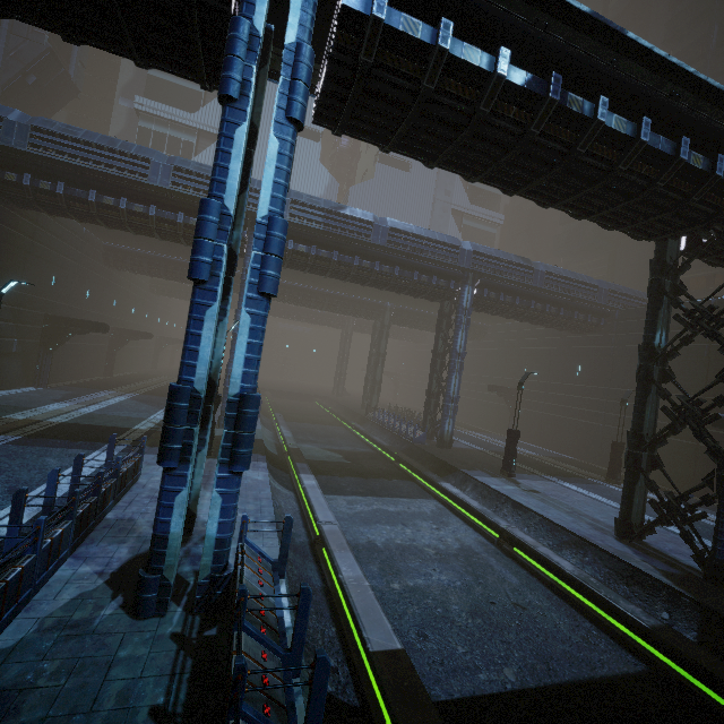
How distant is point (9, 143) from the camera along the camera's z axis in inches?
651

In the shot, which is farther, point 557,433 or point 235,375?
point 557,433

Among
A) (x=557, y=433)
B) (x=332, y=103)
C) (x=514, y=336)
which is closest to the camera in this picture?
(x=332, y=103)

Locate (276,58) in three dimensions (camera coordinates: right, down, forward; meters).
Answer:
(-2.24, -7.96, 9.48)

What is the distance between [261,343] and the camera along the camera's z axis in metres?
6.16

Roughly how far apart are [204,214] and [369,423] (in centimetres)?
2850

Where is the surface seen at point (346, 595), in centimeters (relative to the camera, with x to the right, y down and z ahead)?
(-32, 492, 763)

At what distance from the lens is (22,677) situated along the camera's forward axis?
446 cm

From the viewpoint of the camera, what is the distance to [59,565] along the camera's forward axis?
257 inches

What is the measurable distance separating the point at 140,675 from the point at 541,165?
1248cm

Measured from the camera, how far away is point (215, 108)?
140 ft

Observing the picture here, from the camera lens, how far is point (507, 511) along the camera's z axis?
15000 millimetres

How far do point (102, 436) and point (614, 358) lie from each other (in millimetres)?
32660

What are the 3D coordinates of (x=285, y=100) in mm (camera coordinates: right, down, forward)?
(-1290, -4425, 6117)

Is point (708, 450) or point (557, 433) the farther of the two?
point (557, 433)

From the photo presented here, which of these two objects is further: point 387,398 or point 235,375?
point 387,398

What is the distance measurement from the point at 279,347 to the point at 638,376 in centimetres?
7171

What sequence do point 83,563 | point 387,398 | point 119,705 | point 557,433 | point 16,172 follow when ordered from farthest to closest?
point 387,398
point 557,433
point 16,172
point 83,563
point 119,705

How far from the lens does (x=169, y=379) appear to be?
42.0m

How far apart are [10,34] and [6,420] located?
40507mm

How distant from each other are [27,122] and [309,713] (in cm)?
2514

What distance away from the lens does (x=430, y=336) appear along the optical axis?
5600cm

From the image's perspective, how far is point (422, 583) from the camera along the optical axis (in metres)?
9.83
